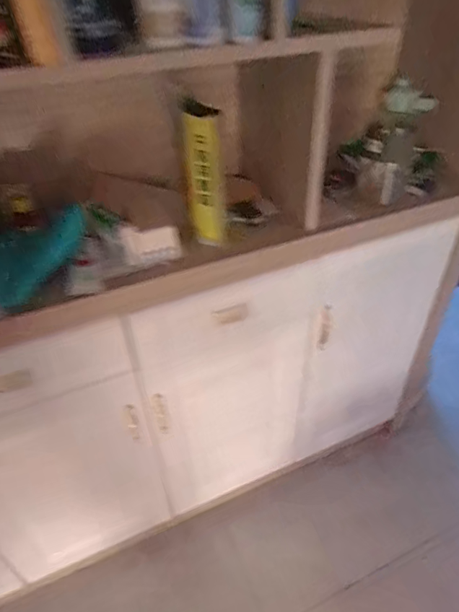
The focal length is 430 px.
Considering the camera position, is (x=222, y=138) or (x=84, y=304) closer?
(x=84, y=304)

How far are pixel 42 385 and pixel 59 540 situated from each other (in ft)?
1.710

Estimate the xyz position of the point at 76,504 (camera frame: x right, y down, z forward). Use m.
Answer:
(-0.348, 0.451, 0.966)

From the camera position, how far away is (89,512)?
3.318 ft

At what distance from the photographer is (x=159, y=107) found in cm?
75.5

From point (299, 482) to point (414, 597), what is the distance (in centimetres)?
43.0

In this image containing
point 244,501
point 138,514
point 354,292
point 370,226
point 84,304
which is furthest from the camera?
point 244,501

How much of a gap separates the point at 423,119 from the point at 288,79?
0.337 metres

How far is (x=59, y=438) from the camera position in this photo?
82.1cm

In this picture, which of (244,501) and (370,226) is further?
(244,501)

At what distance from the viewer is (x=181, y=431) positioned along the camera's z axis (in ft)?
3.174

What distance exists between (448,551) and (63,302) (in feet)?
4.095

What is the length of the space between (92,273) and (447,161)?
81.9 centimetres

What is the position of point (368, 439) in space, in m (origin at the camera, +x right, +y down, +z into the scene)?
(0.489, 0.468, 1.498)

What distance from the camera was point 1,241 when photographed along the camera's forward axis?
0.668 meters

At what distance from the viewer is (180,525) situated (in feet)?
4.145

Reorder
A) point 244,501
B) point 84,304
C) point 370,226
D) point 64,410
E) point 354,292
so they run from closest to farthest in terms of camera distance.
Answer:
1. point 84,304
2. point 64,410
3. point 370,226
4. point 354,292
5. point 244,501

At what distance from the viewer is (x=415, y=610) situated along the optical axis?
1092 mm

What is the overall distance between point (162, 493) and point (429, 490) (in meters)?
0.882

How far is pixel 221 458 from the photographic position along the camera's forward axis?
1113 millimetres

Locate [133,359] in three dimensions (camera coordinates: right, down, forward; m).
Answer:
(-0.176, 0.099, 0.783)

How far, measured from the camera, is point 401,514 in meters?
1.317

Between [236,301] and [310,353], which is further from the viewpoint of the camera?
[310,353]
